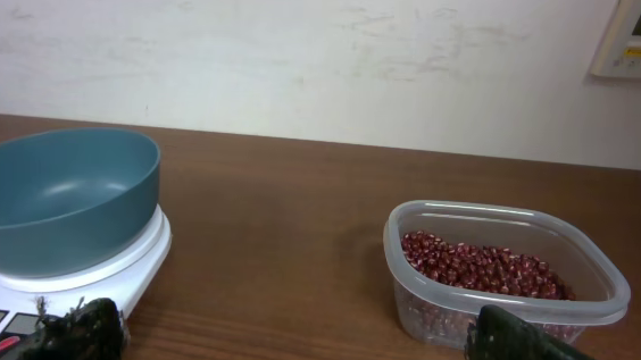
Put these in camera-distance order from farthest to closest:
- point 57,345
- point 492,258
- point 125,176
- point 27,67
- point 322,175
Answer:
1. point 27,67
2. point 322,175
3. point 125,176
4. point 492,258
5. point 57,345

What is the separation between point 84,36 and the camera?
56.9 cm

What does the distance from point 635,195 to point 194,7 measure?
687 mm

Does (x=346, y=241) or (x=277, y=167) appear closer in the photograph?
(x=346, y=241)

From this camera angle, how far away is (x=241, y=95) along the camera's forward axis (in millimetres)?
600

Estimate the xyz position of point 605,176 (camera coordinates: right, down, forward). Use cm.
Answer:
(43.3, -0.5, 58.3)

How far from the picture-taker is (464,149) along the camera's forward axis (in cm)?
61.9

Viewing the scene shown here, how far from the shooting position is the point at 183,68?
585 mm

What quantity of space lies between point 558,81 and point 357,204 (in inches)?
14.31

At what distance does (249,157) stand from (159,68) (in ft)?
0.70

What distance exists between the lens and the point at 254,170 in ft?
1.70

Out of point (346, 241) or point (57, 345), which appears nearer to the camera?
point (57, 345)

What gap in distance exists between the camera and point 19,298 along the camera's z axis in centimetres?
26.6

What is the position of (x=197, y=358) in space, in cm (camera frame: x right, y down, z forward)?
(-9.0, 13.1, 26.3)

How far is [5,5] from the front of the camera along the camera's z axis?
0.55 meters

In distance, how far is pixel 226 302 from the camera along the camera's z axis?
311 millimetres

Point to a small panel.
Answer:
(634,30)

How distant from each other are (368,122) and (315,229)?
26.1 centimetres
